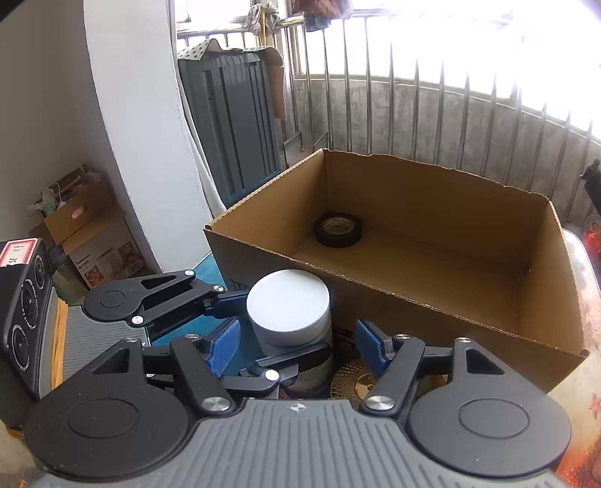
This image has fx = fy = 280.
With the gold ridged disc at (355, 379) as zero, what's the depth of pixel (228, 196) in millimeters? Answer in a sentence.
Pixel (228, 196) is farther from the camera than the gold ridged disc at (355, 379) by 992 millimetres.
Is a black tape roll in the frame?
Yes.
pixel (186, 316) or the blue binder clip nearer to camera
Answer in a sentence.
I don't see any blue binder clip in this image.
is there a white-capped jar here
Yes.
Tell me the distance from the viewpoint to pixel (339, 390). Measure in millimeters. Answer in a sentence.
From the lens, pixel (339, 390) is about 180 millimetres away.
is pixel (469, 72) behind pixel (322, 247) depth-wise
Yes.
